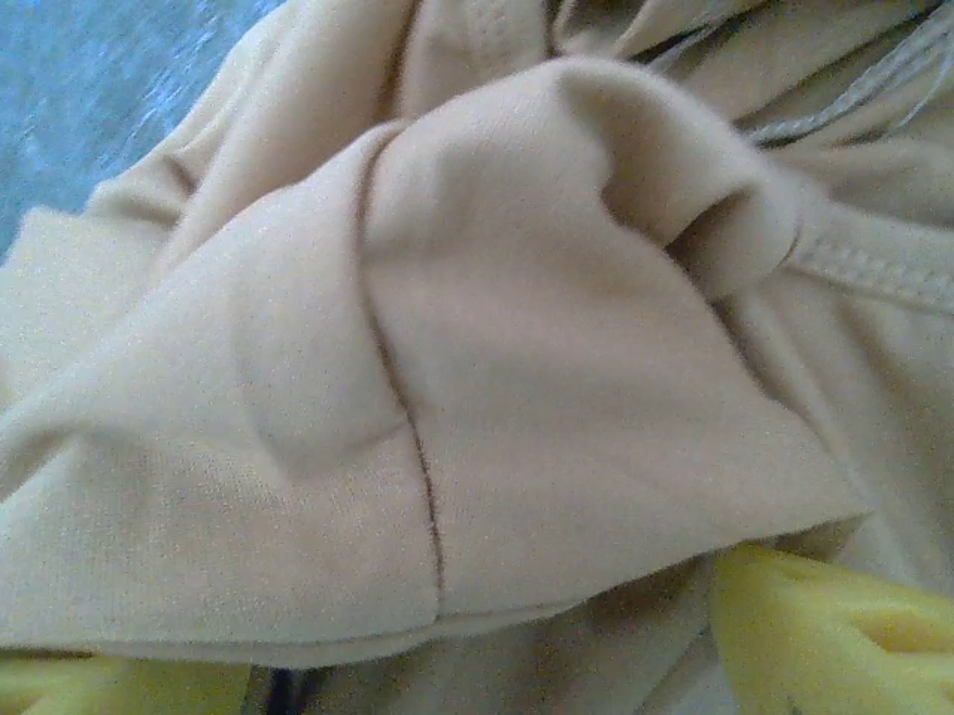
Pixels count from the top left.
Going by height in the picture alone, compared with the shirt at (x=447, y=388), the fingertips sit lower.
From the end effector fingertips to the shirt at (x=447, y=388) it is 1.4 inches.
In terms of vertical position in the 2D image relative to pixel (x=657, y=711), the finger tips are further up.
